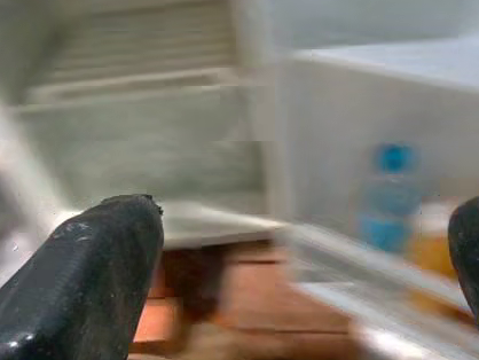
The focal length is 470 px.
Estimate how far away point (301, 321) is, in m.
0.796
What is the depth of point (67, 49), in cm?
80.3
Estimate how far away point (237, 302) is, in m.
0.795
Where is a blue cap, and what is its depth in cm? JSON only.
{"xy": [393, 158], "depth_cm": 48.4}
